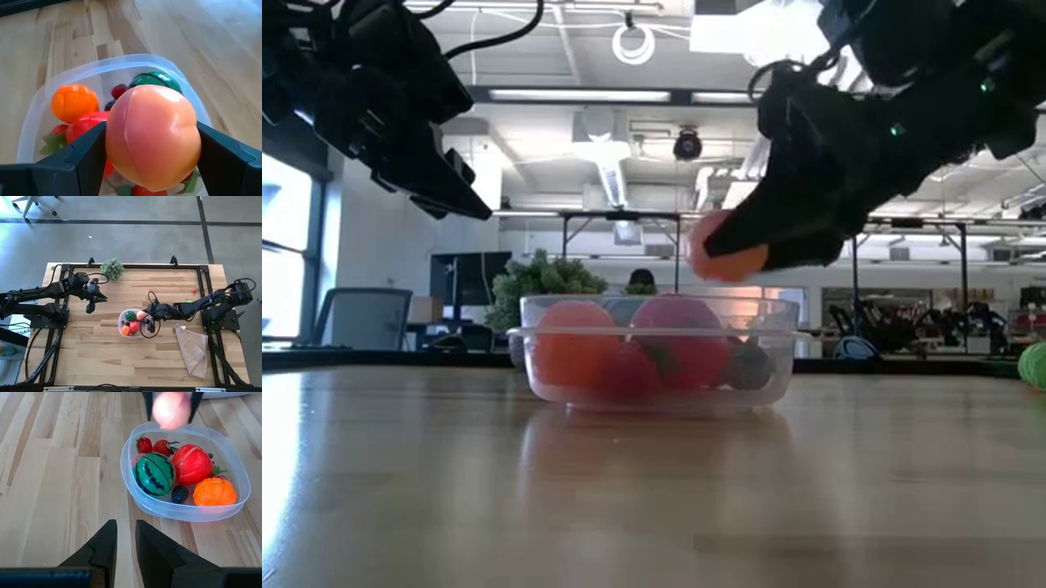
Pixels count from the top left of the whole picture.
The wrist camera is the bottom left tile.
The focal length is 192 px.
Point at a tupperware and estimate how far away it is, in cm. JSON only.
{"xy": [229, 465], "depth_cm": 33.9}
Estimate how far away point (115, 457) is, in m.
0.34
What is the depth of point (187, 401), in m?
0.23
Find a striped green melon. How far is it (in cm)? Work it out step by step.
Position in the image: (154, 474)
Edge pixels: (153, 453), (153, 496)
Apparent size = 496 - 453 = 43 px
Actual size ~ 5.6 cm
Distance from the camera = focal length * actual size / apparent size = 192 * 5.6 / 43 = 25.0 cm
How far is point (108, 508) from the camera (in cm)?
27.8
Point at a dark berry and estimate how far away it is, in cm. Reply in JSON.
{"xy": [179, 494], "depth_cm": 26.4}
